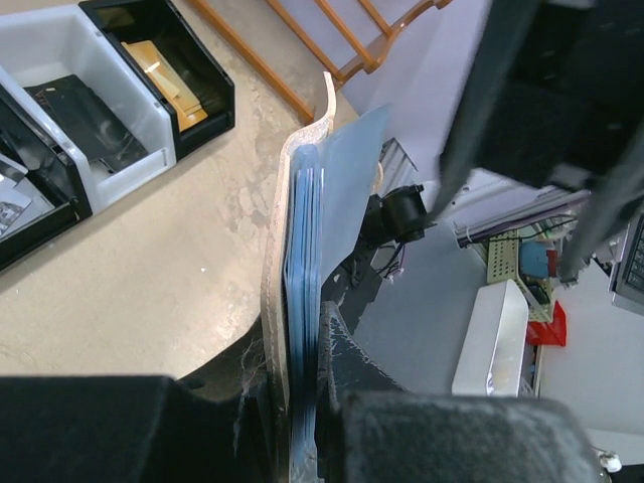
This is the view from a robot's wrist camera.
depth from camera for the tray at <131, 131>
[centimetres]
46.6 centimeters
depth from camera for the spot at pixel <593, 328>
[centimetres]
302.0 centimeters
depth from camera for the spot at pixel <291, 83>
[centimetres]
72.7 centimeters
depth from camera for the spot at pixel <271, 342>
[centimetres]
8.9 centimeters
depth from camera for the spot at pixel <247, 245>
[centimetres]
55.3 centimeters
depth from camera for the spot at pixel <557, 374>
[centimetres]
293.1 centimeters
